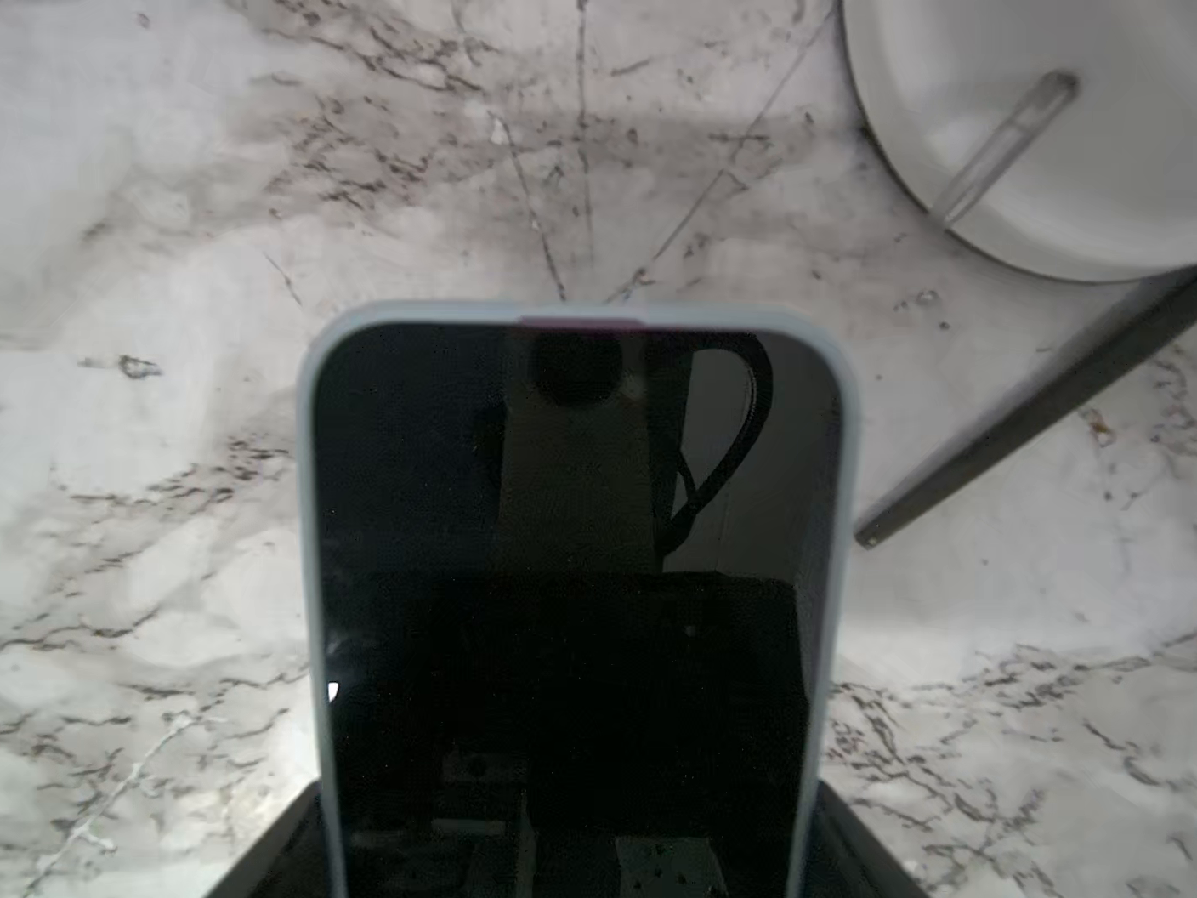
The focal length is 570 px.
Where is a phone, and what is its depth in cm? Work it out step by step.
Position in the image: (574, 575)
Endpoints: (313, 662), (828, 662)
Size in the image = 828 - 313 = 515 px
Real size ~ 7.2 cm
Depth = focal length * real size / size in the image = 570 * 7.2 / 515 = 8.0 cm
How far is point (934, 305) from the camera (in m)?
0.128
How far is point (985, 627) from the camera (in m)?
0.136
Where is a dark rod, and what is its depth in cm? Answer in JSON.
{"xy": [1103, 354], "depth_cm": 12.5}
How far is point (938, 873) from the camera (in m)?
0.142
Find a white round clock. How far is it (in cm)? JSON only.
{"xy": [1103, 133], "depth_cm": 9.0}
